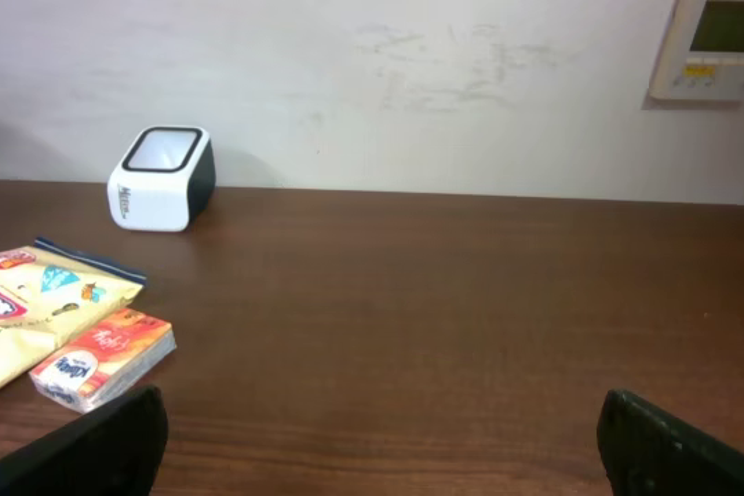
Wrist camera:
tcp to the snack packet located at column 31, row 294 along the approach axis, how far
Answer in m. Use a full sentence.
Moving straight along its axis, the tool tip reaches the level of the snack packet located at column 31, row 294 after 0.235m.
Is the target, the small packet located at column 98, row 365, left or right of where the fingers are? Use a full sentence.
To reach the small packet located at column 98, row 365, the hand has to go left.
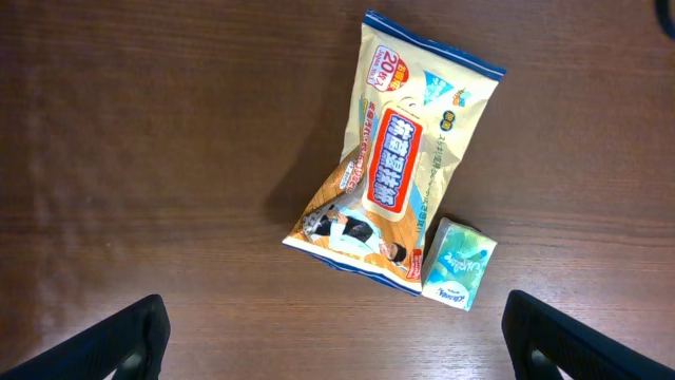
tcp to the snack packet located at column 425, row 86 along the approach axis, how far
Answer in m. Use a full sentence.
Moving straight along its axis, the tool tip reaches the level of the snack packet located at column 425, row 86 after 0.240m.
Is the target, the snack packet located at column 425, row 86, left or right of where the fingers are? Use a full sentence.
To reach the snack packet located at column 425, row 86, the hand has to go right.
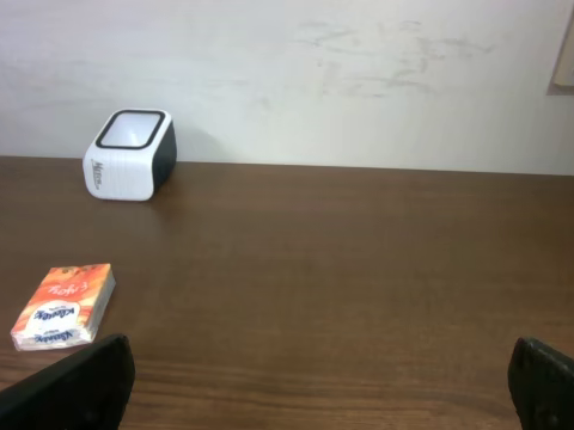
tcp to the small packet along the approach axis, how far
Answer in m. Use a full sentence.
Moving straight along its axis, the tool tip reaches the level of the small packet after 0.158m.
Is the target, the small packet, left or right of where the fingers are? Use a full sentence.
To reach the small packet, the hand has to go left.
